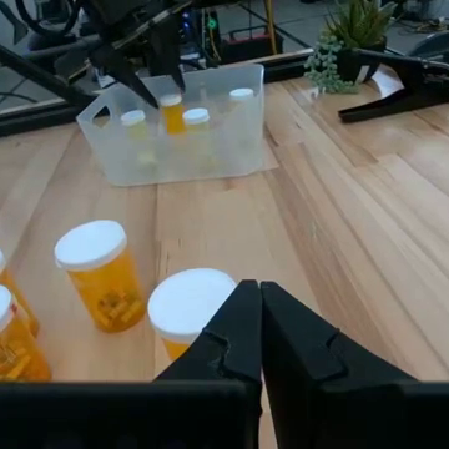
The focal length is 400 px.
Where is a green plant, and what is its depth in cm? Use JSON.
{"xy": [358, 24], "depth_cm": 56.4}
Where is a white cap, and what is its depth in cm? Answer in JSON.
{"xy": [186, 299], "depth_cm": 19.8}
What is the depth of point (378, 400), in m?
0.042
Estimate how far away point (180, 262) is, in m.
0.332
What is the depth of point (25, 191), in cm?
48.9
